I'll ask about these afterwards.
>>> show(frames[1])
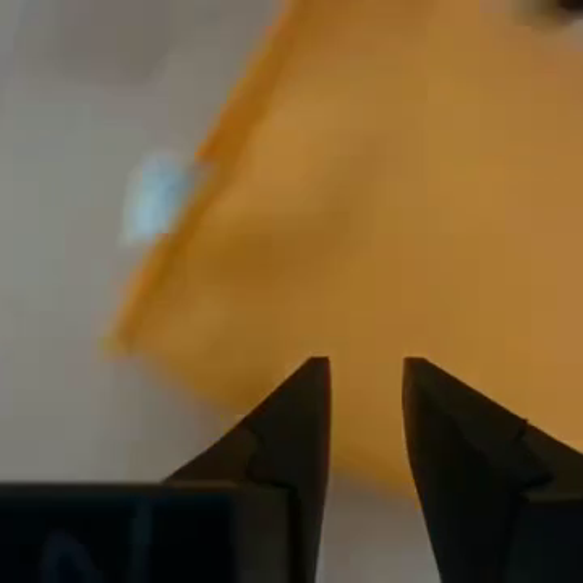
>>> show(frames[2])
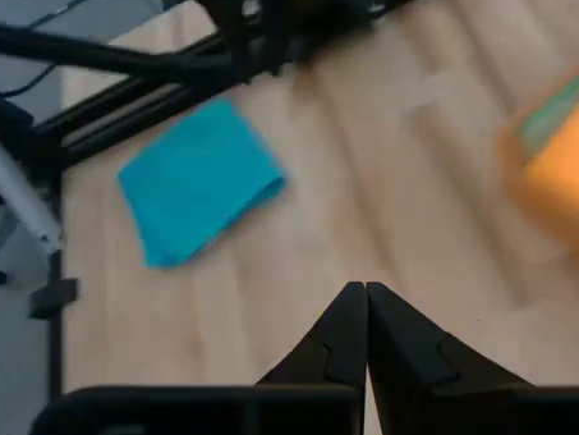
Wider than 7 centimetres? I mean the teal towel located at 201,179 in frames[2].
Yes
